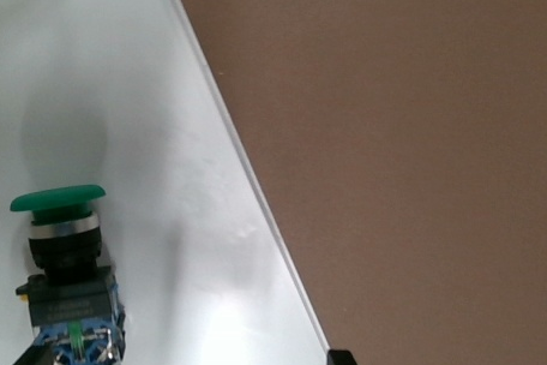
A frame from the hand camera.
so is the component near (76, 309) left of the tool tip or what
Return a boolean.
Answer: true
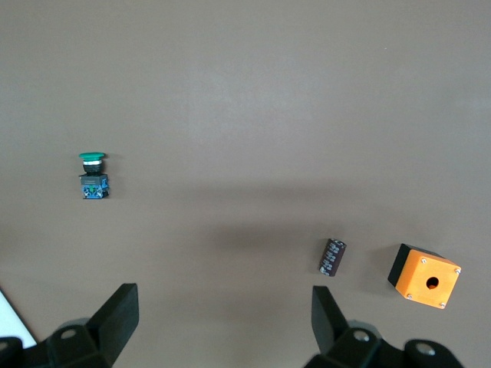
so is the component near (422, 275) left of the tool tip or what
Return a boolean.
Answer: false
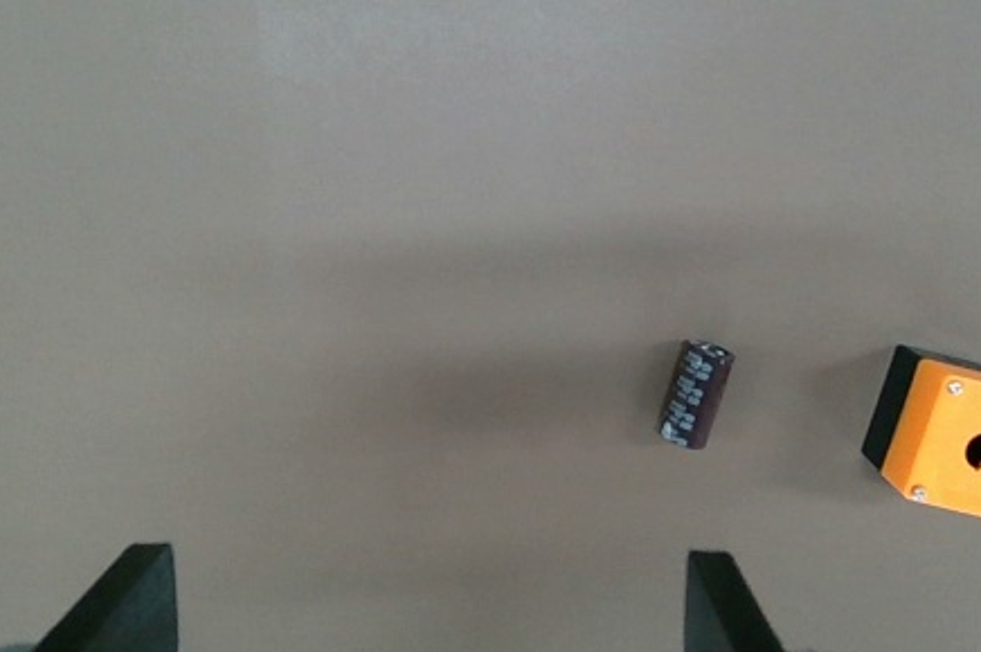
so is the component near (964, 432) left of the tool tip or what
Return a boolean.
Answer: false
